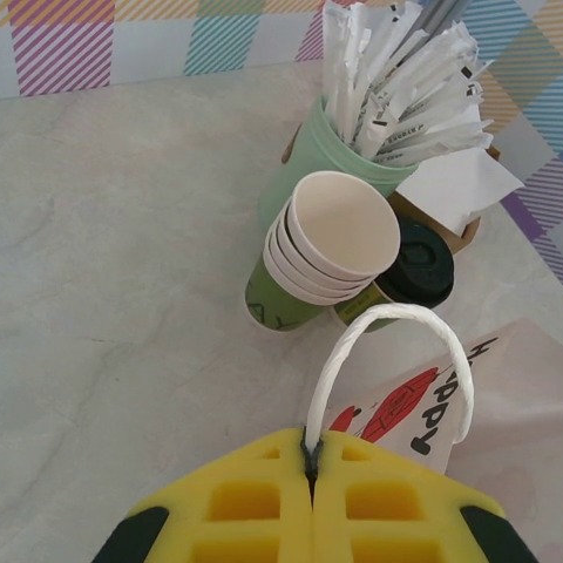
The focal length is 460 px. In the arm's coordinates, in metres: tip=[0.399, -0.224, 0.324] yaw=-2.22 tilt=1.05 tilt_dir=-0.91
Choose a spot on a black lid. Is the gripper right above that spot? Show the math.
Black lid: at (419, 278)
Spot straight below the gripper: (138, 528)
Gap right in the image ≈ 0.178 m
Gap up in the image ≈ 0.184 m
Image right, in the arm's axes = (cos(yaw), sin(yaw)) = (cos(-2.22), sin(-2.22)) = (-0.605, -0.797)
Image up, in the arm's axes = (-sin(yaw), cos(yaw)) = (0.797, -0.605)
Move = gap right · image right + gap up · image up = 0.178 · (-0.605, -0.797) + 0.184 · (0.797, -0.605) = (0.039, -0.253) m
Target = tip + move = (0.399, -0.224) + (0.039, -0.253) = (0.438, -0.477) m
Distance to move = √(0.039² + (-0.253)²) = 0.256 m
Lined up (within 0.02 m)? 0.256 ≥ 0.02, so no
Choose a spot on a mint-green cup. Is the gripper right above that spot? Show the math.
Mint-green cup: at (318, 151)
Spot straight below the gripper: (138, 528)
Gap right in the image ≈ 0.079 m
Gap up in the image ≈ 0.275 m
Image right, in the arm's axes = (cos(yaw), sin(yaw)) = (cos(-2.22), sin(-2.22)) = (-0.605, -0.797)
Image up, in the arm's axes = (-sin(yaw), cos(yaw)) = (0.797, -0.605)
Move = gap right · image right + gap up · image up = 0.079 · (-0.605, -0.797) + 0.275 · (0.797, -0.605) = (0.171, -0.229) m
Target = tip + move = (0.399, -0.224) + (0.171, -0.229) = (0.570, -0.453) m
Distance to move = √(0.171² + (-0.229)²) = 0.286 m
Lined up (within 0.02 m)? 0.286 ≥ 0.02, so no
